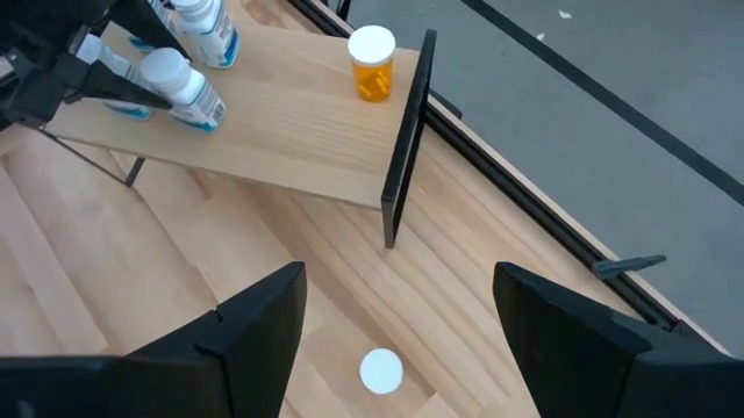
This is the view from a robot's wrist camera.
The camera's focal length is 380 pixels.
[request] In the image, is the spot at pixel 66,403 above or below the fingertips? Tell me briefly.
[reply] In the image, the spot at pixel 66,403 is below the fingertips.
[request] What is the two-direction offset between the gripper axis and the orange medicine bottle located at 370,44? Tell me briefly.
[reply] Go 1.0cm left and 7.8cm up.
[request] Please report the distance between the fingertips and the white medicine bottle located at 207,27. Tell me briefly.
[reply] Around 38.2cm to the white medicine bottle located at 207,27.
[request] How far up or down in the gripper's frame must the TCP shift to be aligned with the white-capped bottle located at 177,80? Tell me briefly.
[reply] You'd move 4.7cm up.
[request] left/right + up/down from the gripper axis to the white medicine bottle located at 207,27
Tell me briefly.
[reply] It's 17.5cm left and 9.7cm up in the gripper's frame.
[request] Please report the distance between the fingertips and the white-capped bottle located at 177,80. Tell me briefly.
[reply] Around 32.3cm to the white-capped bottle located at 177,80.
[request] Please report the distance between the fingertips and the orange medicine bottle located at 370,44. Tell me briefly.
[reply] Around 30.1cm to the orange medicine bottle located at 370,44.
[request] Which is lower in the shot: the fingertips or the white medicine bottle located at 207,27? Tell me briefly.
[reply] The fingertips are lower in the shot.
